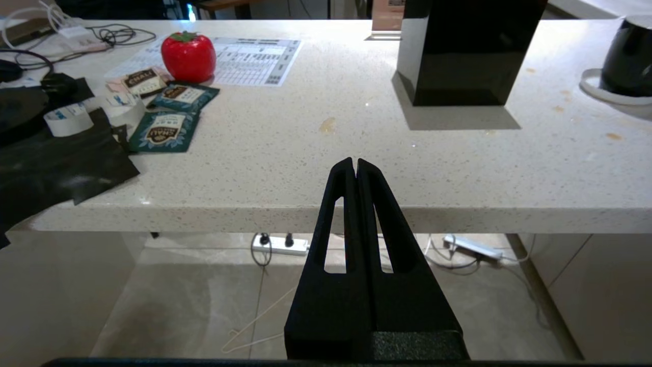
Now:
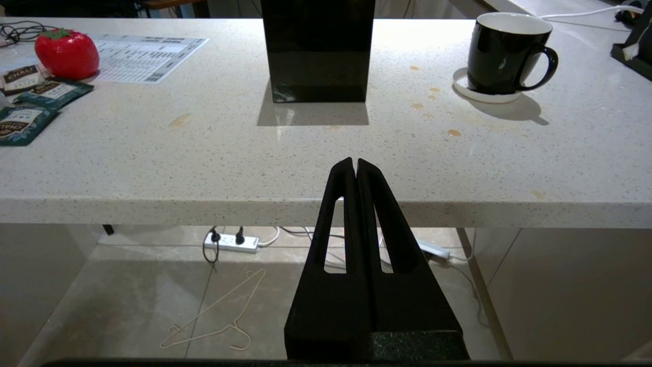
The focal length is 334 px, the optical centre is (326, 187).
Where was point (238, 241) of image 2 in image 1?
[287, 244]
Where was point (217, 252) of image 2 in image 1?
[266, 254]
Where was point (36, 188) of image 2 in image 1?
[223, 197]
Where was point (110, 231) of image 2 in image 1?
[155, 235]
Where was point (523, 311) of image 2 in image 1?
[598, 313]
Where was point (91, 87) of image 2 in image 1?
[217, 91]
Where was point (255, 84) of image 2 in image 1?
[381, 87]
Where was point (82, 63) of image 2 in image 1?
[205, 66]
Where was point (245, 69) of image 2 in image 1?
[361, 71]
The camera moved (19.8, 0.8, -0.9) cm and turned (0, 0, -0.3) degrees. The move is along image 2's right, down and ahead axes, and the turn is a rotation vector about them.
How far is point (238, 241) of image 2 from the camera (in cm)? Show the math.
Same point in image 1: (287, 244)
Lens distortion: small
Without the rotation = (287, 244) rotated by (0, 0, 0.3) degrees = (287, 244)
Shift in x = 287 - 238 = 49 px
Pixels from centre = 287 - 326 = -39 px
Depth = (focal length × move right - pixels from centre × move ahead) / shift = (334 × 19.8 - (-39) × (-0.9)) / 49 = (6613.2 - 35.1) / 49 = 6578.1 / 49 = 134.2 cm
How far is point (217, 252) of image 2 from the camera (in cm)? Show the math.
Same point in image 1: (266, 254)
Lens distortion: small
Without the rotation = (266, 254) rotated by (0, 0, 0.3) degrees = (266, 254)
Shift in x = 266 - 217 = 49 px
Pixels from centre = 266 - 326 = -60 px
Depth = (focal length × move right - pixels from centre × move ahead) / shift = (334 × 19.8 - (-60) × (-0.9)) / 49 = (6613.2 - 54) / 49 = 6559.2 / 49 = 133.9 cm
